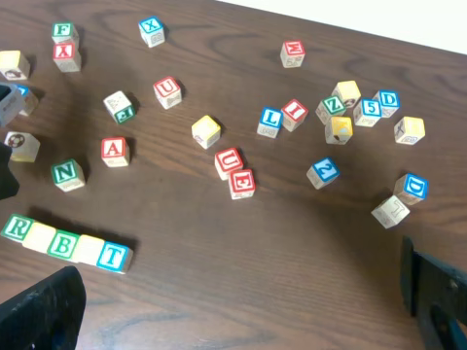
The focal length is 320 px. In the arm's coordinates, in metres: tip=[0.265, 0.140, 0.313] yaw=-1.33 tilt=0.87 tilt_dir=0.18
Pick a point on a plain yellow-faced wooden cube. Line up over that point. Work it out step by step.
Plain yellow-faced wooden cube: at (206, 129)
Where the gripper would land: (217, 313)
Gap right in the image ≈ -0.024 m
Gap up in the image ≈ 0.235 m
Image right, in the arm's axes = (cos(yaw), sin(yaw)) = (cos(-1.33), sin(-1.33)) = (0.238, -0.971)
Image up, in the arm's axes = (-sin(yaw), cos(yaw)) = (0.971, 0.238)
Move = gap right · image right + gap up · image up = -0.024 · (0.238, -0.971) + 0.235 · (0.971, 0.238) = (0.222, 0.079) m
Target = tip + move = (0.265, 0.140) + (0.222, 0.079) = (0.487, 0.219) m
Length of the move = √(0.222² + 0.079²) = 0.236 m
Lined up already (within 0.02 m)? 0.236 ≥ 0.02, so no
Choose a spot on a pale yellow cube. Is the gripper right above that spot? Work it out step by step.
Pale yellow cube: at (38, 239)
Where the gripper would land: (217, 313)
Gap right in the image ≈ -0.215 m
Gap up in the image ≈ 0.075 m
Image right, in the arm's axes = (cos(yaw), sin(yaw)) = (cos(-1.33), sin(-1.33)) = (0.238, -0.971)
Image up, in the arm's axes = (-sin(yaw), cos(yaw)) = (0.971, 0.238)
Move = gap right · image right + gap up · image up = -0.215 · (0.238, -0.971) + 0.075 · (0.971, 0.238) = (0.022, 0.227) m
Target = tip + move = (0.265, 0.140) + (0.022, 0.227) = (0.287, 0.367) m
Length of the move = √(0.022² + 0.227²) = 0.228 m
Lined up (within 0.02 m)? 0.228 ≥ 0.02, so no
